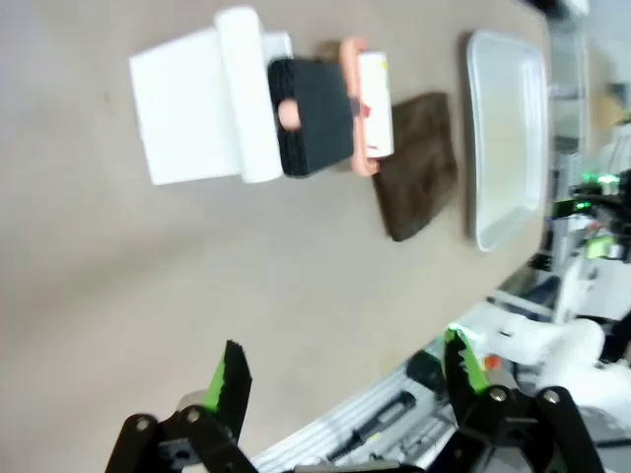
true distance the surface at 253,64 to the surface at 427,231	36 centimeters.
proximity winner the surface at 253,64 vs the surface at 357,320	The surface at 253,64.
sensor-to-surface at 24,285 distance	21 centimeters.
camera-nearest of the surface at 427,231 and the surface at 229,259	The surface at 229,259.
depth to the surface at 70,384	24 centimeters.
